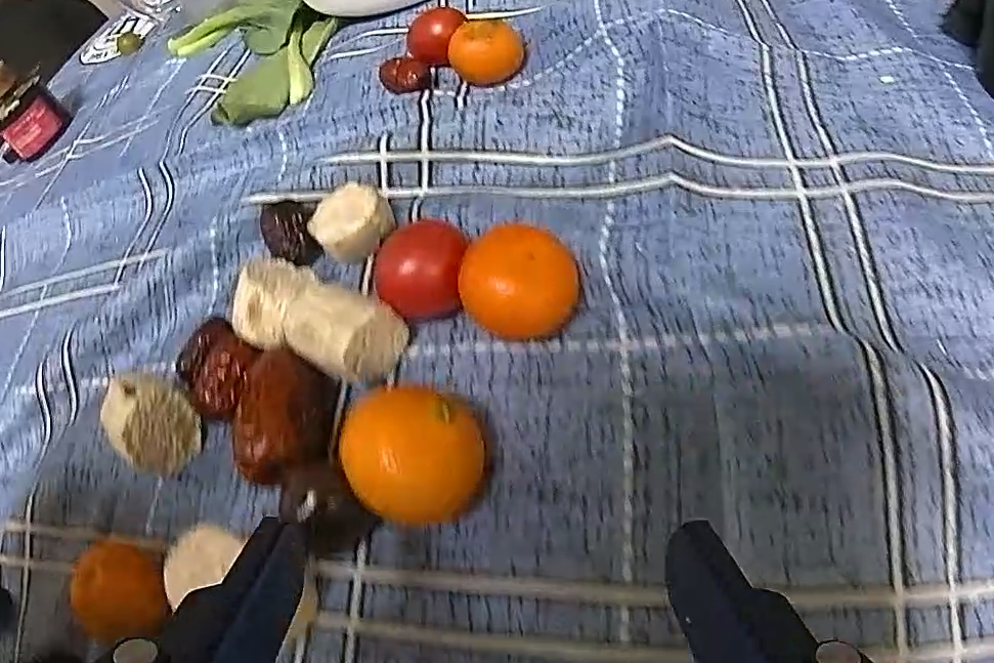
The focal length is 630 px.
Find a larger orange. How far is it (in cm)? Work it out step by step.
Location: (408, 447)
Opposite edges: (339, 454), (484, 454)
Apparent size = 484 - 339 = 145 px
Real size ~ 3.6 cm
Distance = focal length * real size / apparent size = 630 * 3.6 / 145 = 15.6 cm
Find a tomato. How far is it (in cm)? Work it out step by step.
Location: (415, 271)
Opposite edges: (411, 320), (426, 219)
Apparent size = sqrt((426 - 411)**2 + (320 - 219)**2) = 102 px
Real size ~ 3.1 cm
Distance = focal length * real size / apparent size = 630 * 3.1 / 102 = 19.1 cm
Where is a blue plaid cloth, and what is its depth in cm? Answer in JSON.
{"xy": [978, 381], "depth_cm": 12.9}
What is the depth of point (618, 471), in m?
0.16
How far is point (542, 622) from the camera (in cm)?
14.3
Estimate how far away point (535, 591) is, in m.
0.15
